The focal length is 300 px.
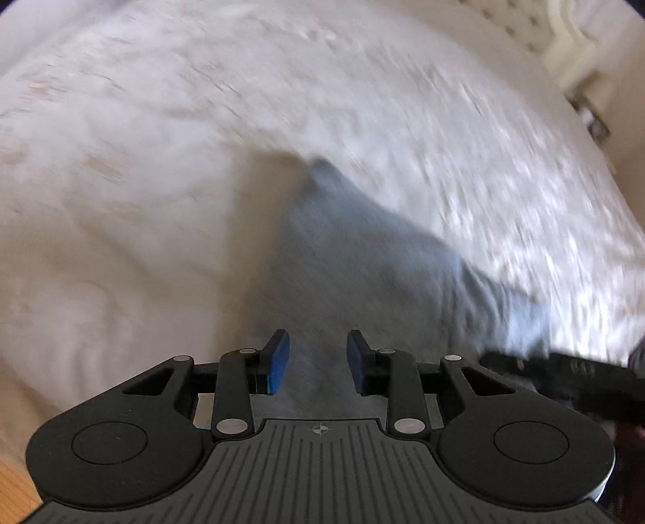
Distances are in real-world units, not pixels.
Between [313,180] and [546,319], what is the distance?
0.307 m

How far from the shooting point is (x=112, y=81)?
25.1 centimetres

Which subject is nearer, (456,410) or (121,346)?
(456,410)

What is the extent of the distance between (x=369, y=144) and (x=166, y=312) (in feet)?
0.868

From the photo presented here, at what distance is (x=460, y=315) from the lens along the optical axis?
0.245 m

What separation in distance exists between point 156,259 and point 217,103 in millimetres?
193

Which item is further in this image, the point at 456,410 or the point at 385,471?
the point at 456,410

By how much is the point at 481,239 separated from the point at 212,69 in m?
0.387

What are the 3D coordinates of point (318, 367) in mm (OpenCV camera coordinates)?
(-2, 65, 197)

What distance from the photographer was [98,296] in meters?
0.169

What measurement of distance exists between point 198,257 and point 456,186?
0.297 m

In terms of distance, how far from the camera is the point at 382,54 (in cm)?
44.2

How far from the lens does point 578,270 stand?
36.1cm

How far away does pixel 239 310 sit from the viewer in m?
0.198

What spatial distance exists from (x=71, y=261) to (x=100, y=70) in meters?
0.291

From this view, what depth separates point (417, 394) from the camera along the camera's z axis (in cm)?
7.4

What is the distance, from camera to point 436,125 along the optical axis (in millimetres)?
377

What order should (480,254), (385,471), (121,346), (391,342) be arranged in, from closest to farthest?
(385,471), (121,346), (391,342), (480,254)

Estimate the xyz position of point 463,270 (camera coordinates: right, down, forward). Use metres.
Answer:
(0.135, -0.001, 0.265)

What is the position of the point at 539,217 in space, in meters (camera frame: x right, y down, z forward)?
(0.339, -0.083, 0.374)

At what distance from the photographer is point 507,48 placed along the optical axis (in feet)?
3.247

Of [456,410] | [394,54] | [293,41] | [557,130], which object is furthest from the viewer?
[557,130]

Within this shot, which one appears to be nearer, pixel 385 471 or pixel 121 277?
pixel 385 471
